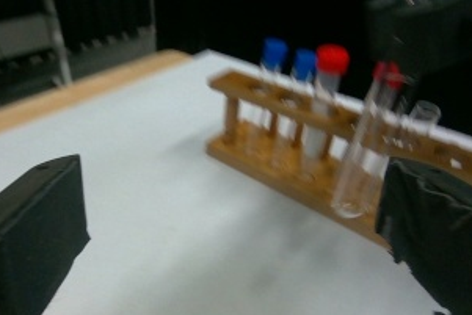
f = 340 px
(1) Is the width of the red cap at (331, 54) too great for fingers that open to 5cm? Return a boolean.
Solution: False
(2) Left or right: in which direction does the red cap at (331, 54) need to move to be horizontally centred, with the camera kept still?
Solution: Left.
